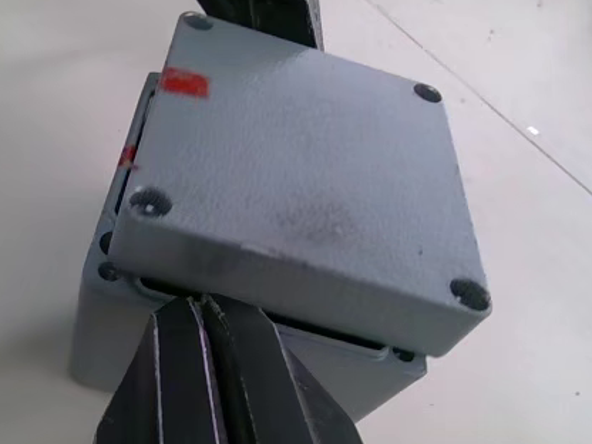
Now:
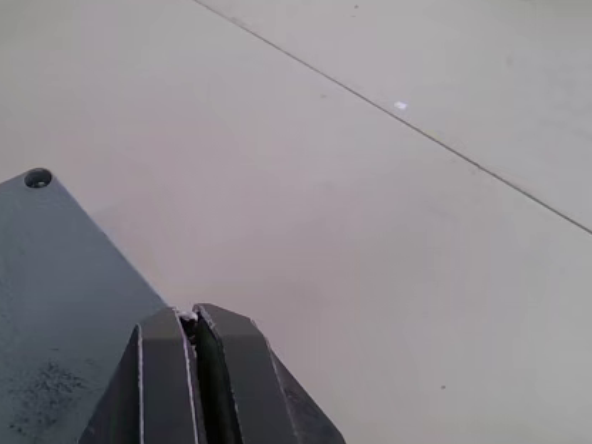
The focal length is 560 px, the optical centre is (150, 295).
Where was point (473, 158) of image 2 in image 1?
out of view
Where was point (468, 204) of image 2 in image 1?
out of view
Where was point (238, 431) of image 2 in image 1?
on the gripper
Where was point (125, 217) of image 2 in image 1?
hidden
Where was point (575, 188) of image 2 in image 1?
out of view
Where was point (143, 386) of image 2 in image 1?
on the gripper
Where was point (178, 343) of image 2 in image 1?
on the gripper
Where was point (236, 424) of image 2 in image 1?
on the gripper
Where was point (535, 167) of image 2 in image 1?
out of view
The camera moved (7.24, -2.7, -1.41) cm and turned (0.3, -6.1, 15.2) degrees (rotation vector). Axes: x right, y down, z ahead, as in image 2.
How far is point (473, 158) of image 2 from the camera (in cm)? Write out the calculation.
In image 1: out of view, so can't triangulate
Estimated depth ~ 22.2 cm
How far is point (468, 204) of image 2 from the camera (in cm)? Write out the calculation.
In image 1: out of view, so can't triangulate
Estimated depth ~ 20.7 cm
